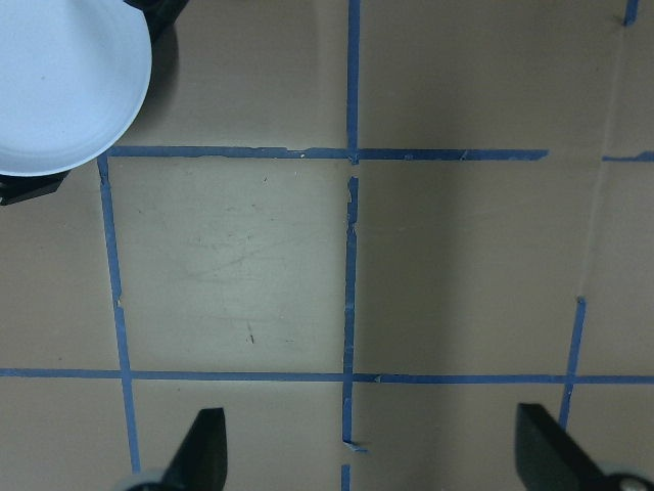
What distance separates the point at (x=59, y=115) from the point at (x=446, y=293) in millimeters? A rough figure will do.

About 401mm.

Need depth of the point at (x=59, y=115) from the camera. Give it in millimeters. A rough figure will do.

About 419mm.

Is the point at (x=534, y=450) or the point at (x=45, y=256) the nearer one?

The point at (x=534, y=450).

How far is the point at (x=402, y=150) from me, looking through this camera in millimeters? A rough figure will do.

About 451mm.

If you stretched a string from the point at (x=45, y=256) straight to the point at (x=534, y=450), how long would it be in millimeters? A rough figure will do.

About 494mm.

